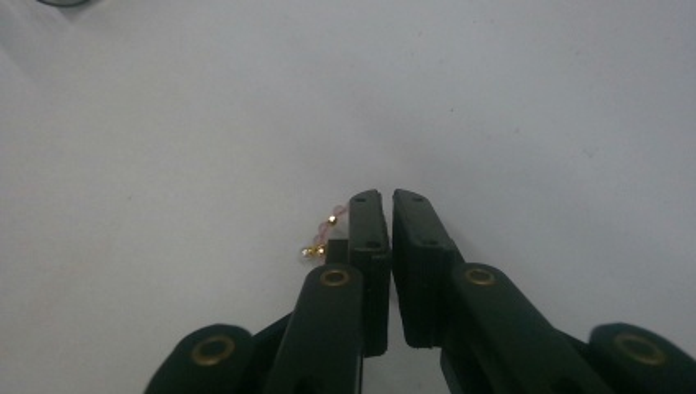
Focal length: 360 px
| estimated depth of the point at (693, 178) | 13.1 centimetres |
| depth at the white table at (164, 148) | 13.2 centimetres |
| the point at (164, 258) observed depth | 12.0 centimetres |
